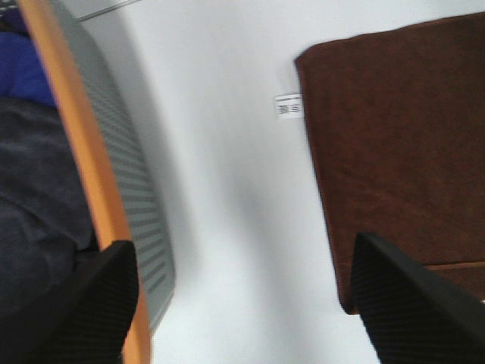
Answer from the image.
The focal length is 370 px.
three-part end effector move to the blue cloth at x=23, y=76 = left: 204 mm, up: 24 mm and forward: 268 mm
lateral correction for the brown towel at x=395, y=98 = right: 176 mm
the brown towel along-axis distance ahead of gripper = 314 mm
